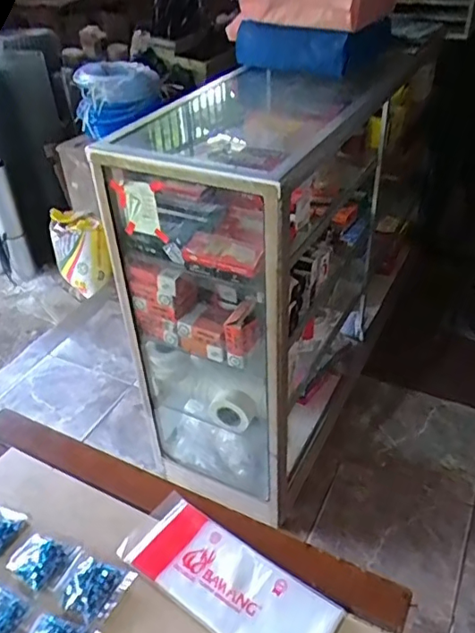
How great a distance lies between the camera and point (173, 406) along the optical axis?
1.443 m

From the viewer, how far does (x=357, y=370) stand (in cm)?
193.9

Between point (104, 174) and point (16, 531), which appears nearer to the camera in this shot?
point (16, 531)

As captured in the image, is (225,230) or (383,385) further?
(383,385)

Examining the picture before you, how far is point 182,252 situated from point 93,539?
1.831 ft

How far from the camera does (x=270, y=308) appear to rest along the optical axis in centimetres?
101.8

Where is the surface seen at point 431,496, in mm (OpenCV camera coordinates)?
(600, 557, 1673)

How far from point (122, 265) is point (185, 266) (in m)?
0.160

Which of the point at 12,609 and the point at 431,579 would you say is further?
the point at 431,579

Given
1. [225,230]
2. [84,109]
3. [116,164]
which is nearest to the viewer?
[116,164]

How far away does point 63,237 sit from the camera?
2718mm

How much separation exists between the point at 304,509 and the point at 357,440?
0.290m

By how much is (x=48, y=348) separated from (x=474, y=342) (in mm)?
1746

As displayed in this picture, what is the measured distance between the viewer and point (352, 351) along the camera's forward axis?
6.182ft

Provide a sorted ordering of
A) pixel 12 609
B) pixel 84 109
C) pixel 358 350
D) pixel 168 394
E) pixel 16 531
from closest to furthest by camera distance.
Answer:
pixel 12 609 < pixel 16 531 < pixel 168 394 < pixel 358 350 < pixel 84 109

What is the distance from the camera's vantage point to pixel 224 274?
1.061m

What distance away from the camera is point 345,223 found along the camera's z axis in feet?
5.128

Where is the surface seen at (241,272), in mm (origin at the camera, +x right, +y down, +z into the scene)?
(7, -82, 1027)

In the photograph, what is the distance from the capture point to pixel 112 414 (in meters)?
1.967

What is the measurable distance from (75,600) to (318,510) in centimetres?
113.7

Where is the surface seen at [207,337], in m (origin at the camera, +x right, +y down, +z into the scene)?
(-0.066, 0.046, 1.196)

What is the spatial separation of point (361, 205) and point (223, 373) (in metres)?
0.723

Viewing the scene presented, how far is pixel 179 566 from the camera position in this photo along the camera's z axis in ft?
2.274
